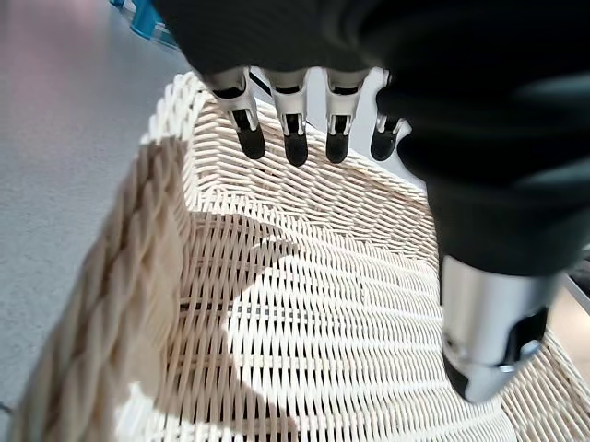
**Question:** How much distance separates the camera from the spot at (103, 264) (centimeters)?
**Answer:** ~7.8 cm

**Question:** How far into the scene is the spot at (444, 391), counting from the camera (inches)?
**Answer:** ~8.6 in

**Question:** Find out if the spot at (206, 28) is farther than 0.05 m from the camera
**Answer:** Yes

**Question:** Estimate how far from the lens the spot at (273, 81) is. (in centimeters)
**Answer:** ~10.5 cm

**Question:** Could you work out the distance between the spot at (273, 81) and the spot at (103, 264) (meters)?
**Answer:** ~0.081 m

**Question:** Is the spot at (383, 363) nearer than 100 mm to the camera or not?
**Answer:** No

